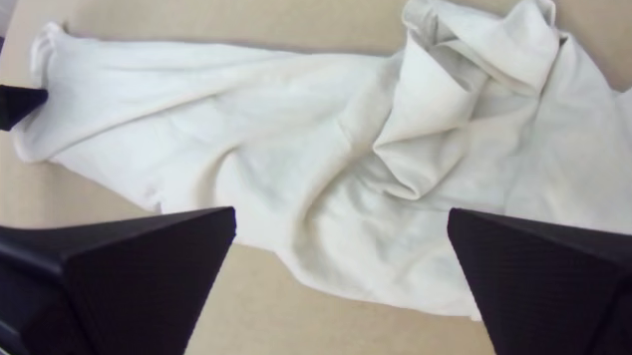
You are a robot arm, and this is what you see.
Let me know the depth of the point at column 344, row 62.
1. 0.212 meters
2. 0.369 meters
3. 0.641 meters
1
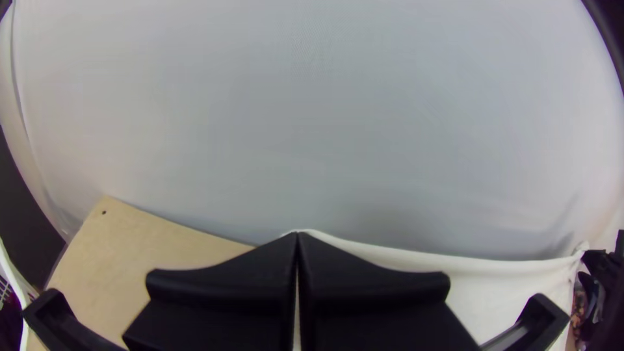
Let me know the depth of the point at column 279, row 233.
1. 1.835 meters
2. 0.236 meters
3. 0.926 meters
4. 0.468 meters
2
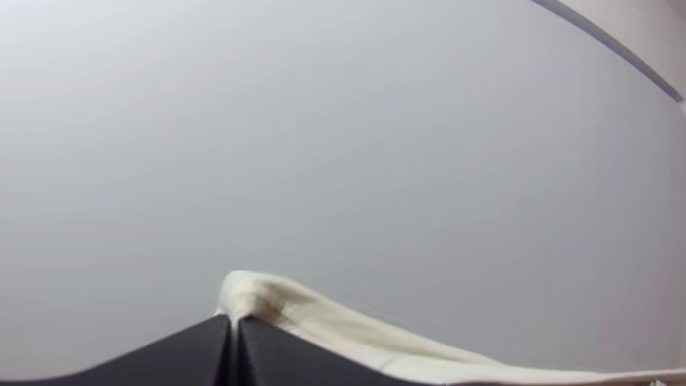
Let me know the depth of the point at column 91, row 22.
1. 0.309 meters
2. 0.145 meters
1
